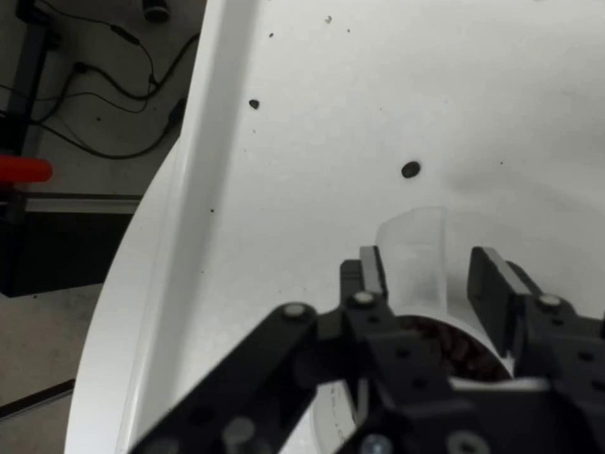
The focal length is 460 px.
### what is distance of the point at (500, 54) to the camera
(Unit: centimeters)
approx. 23.5 centimeters

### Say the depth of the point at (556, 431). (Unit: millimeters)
approx. 83 millimeters

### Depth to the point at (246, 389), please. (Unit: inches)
approx. 3.7 inches

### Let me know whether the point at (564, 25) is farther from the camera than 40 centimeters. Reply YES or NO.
NO

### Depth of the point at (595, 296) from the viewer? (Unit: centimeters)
approx. 21.9 centimeters

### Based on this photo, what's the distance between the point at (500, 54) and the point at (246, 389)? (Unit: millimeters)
approx. 219 millimeters

